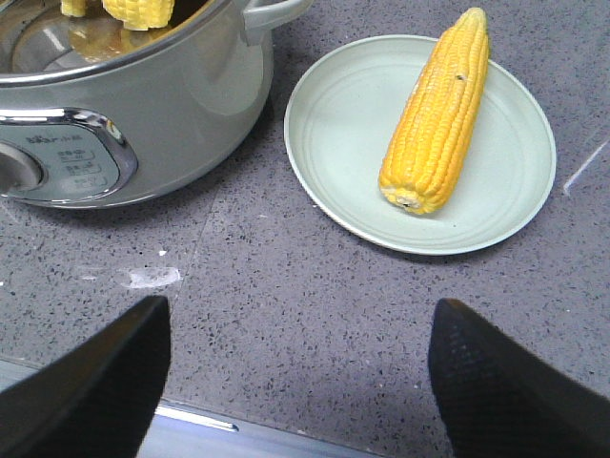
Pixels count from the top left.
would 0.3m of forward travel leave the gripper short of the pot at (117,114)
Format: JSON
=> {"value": false}
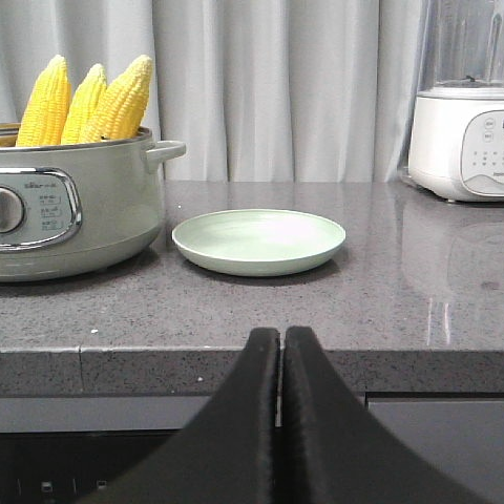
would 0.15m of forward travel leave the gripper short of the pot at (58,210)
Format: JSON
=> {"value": true}
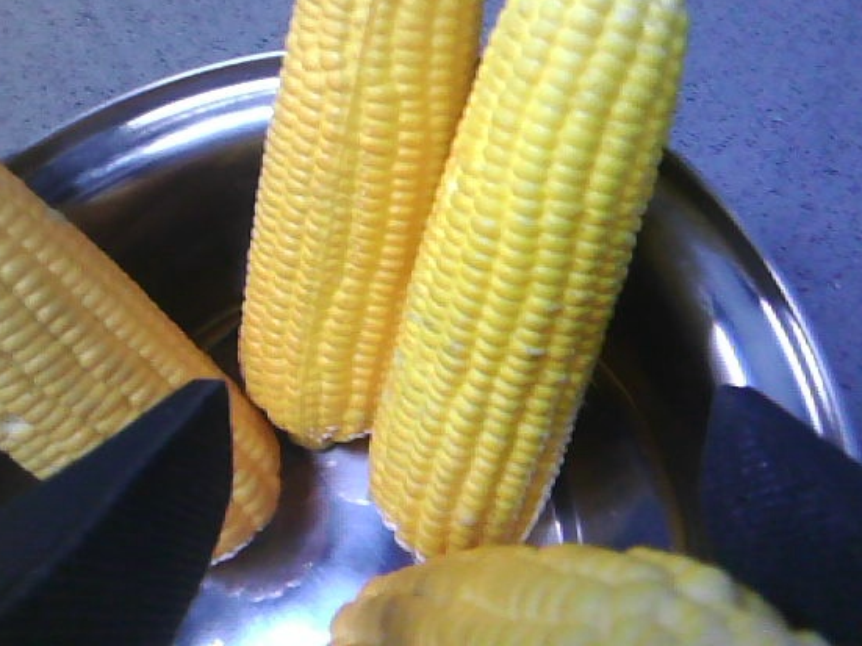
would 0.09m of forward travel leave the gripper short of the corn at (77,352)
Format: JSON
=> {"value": false}
